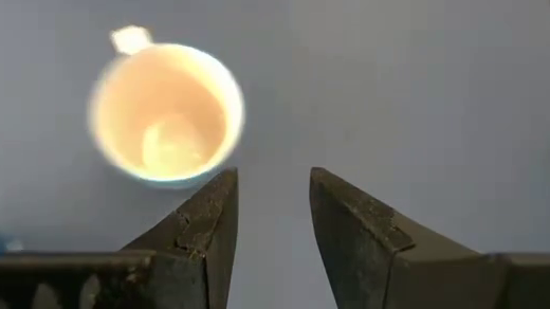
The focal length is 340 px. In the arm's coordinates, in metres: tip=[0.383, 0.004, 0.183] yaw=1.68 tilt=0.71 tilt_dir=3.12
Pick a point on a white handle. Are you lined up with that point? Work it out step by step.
White handle: at (131, 38)
Where the gripper would land, going straight down: (232, 222)
Error right in the image ≈ -0.073 m
Error up in the image ≈ 0.107 m
Image right, in the arm's axes = (cos(yaw), sin(yaw)) = (cos(1.68), sin(1.68)) = (-0.109, 0.994)
Image up, in the arm's axes = (-sin(yaw), cos(yaw)) = (-0.994, -0.109)
Move = error right × image right + error up × image up = -0.073 × (-0.109, 0.994) + 0.107 × (-0.994, -0.109) = (-0.098, -0.084) m
New position = tip + move = (0.383, 0.004) + (-0.098, -0.084) = (0.285, -0.080) m
Length of the move = √((-0.098)² + (-0.084)²) = 0.129 m
Lined up (within 0.02 m)? 0.129 ≥ 0.02, so no
